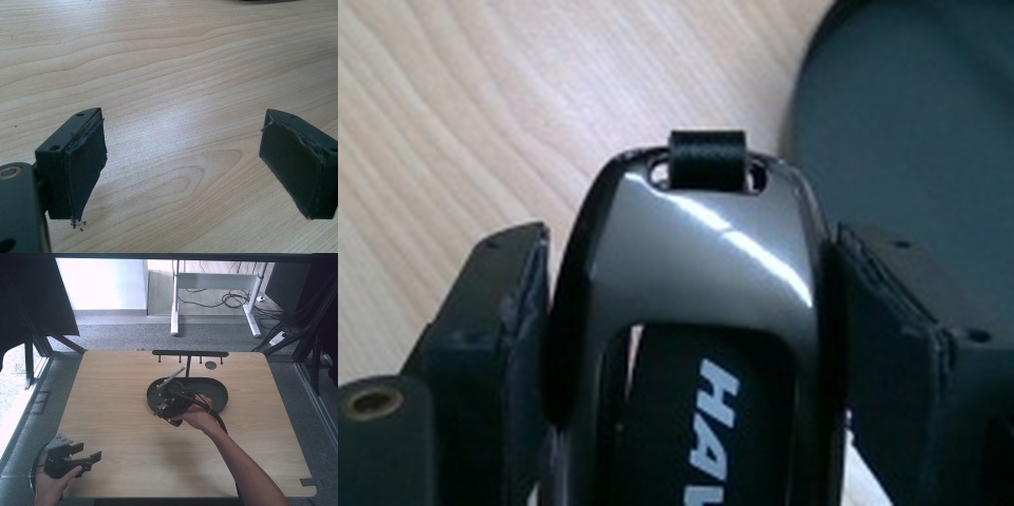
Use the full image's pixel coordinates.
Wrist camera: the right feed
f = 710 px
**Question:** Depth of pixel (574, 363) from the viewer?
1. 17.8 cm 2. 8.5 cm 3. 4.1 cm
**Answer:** 2

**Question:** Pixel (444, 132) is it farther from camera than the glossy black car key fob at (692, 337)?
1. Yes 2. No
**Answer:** 1

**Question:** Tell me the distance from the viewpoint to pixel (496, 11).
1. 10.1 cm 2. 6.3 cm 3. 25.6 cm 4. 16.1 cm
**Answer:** 3

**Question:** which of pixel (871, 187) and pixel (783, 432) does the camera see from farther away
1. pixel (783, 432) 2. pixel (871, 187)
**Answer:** 2

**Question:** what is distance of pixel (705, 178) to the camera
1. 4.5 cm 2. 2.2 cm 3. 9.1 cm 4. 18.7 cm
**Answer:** 3

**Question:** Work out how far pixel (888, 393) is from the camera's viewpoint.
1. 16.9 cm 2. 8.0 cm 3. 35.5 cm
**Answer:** 2

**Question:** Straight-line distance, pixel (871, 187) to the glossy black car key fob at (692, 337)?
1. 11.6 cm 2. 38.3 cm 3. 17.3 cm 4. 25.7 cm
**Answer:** 3

